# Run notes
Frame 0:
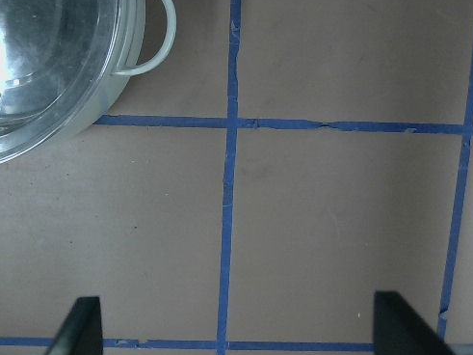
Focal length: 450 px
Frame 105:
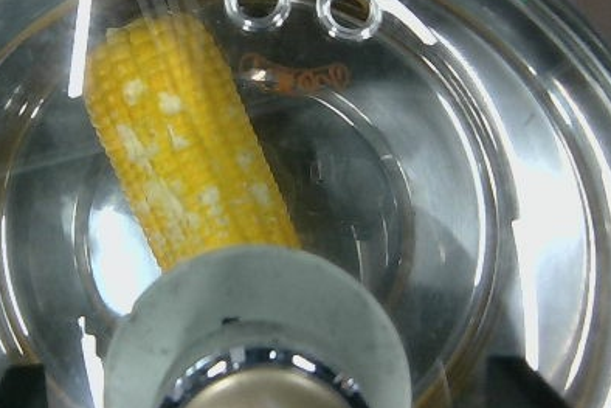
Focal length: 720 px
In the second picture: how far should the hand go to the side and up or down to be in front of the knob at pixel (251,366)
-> 0.3 centimeters to the left, 1.3 centimeters up
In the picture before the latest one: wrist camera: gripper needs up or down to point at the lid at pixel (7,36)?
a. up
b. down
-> a.
